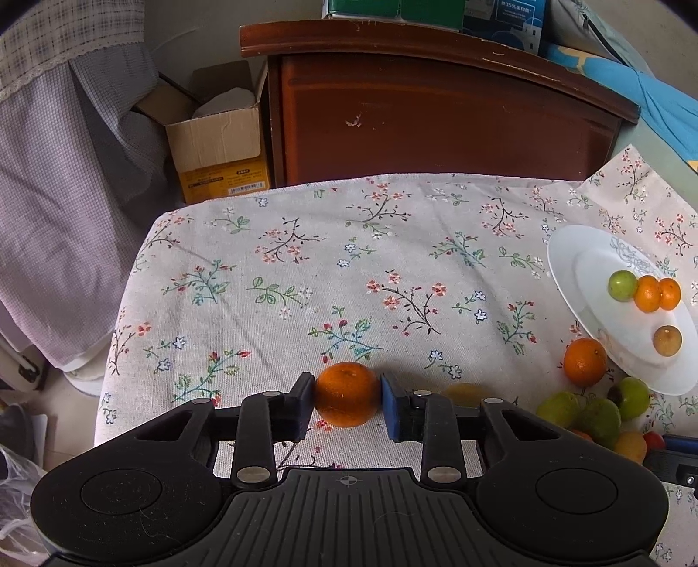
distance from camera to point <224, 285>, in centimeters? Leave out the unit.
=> 22.1
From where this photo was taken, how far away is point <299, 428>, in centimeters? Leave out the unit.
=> 10.6
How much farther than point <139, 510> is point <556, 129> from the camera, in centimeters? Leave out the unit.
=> 24.9
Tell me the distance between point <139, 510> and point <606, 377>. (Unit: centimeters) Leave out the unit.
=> 26.0
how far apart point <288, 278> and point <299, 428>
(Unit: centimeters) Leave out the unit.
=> 13.9
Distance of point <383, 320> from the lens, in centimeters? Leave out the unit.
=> 20.7
